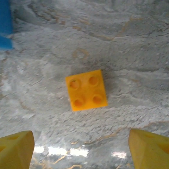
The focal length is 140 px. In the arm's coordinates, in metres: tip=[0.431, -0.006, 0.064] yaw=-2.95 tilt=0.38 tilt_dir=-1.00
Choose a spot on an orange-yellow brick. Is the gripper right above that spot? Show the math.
Orange-yellow brick: at (86, 90)
Where the gripper would land: (88, 115)
Gap right in the image ≈ 0.001 m
Gap up in the image ≈ 0.028 m
Image right, in the arm's axes = (cos(yaw), sin(yaw)) = (cos(-2.95), sin(-2.95)) = (-0.982, -0.190)
Image up, in the arm's axes = (-sin(yaw), cos(yaw)) = (0.190, -0.982)
Move = gap right × image right + gap up × image up = 0.001 × (-0.982, -0.190) + 0.028 × (0.190, -0.982) = (0.004, -0.028) m
Target = tip + move = (0.431, -0.006) + (0.004, -0.028) = (0.435, -0.034) m
Distance to move = √(0.004² + (-0.028)²) = 0.028 m
Lined up (within 0.02 m)? 0.028 ≥ 0.02, so no
